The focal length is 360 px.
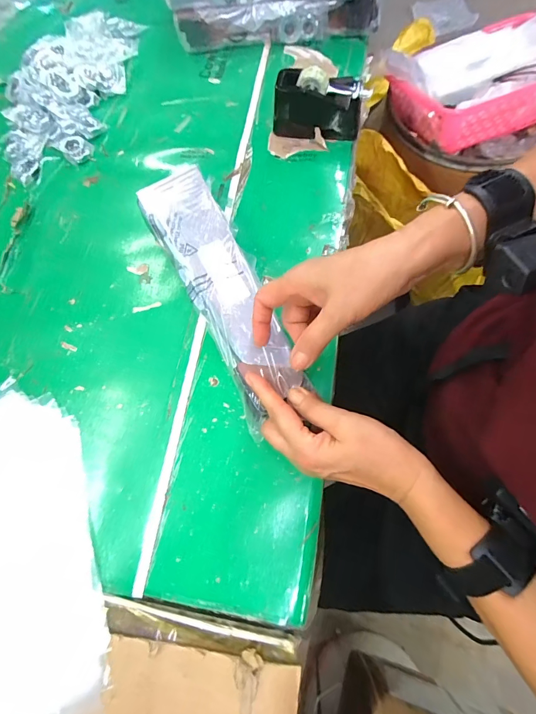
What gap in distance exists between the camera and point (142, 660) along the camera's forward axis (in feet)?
1.008

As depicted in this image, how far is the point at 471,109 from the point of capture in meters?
0.606

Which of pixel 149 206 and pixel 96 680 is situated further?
pixel 149 206

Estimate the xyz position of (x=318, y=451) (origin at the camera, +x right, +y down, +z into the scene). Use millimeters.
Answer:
(41, 77, 295)

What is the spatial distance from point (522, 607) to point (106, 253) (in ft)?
1.748

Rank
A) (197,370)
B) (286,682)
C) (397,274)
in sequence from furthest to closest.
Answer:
(197,370), (286,682), (397,274)

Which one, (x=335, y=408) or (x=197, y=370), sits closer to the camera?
(x=335, y=408)

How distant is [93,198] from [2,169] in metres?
0.152

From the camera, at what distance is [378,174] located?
2.494 ft

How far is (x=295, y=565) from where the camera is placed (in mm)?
335

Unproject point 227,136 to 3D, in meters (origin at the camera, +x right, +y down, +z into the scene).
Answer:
(-0.057, -0.314, 0.516)

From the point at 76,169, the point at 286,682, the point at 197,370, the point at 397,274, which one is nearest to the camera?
the point at 397,274

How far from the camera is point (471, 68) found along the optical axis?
66.3 cm

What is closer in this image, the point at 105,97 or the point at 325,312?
the point at 325,312

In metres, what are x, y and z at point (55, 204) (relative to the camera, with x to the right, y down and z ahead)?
(-0.290, -0.208, 0.495)

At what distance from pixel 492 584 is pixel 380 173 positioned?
745 millimetres

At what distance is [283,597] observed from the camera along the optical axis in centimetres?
32.4

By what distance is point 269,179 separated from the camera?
493 mm

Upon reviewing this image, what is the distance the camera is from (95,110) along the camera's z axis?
1.786 ft

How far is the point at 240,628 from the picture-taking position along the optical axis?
1.038 feet

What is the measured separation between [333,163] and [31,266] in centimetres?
41.7

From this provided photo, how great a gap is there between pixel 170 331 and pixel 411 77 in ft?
2.156

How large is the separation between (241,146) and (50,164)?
0.893 feet
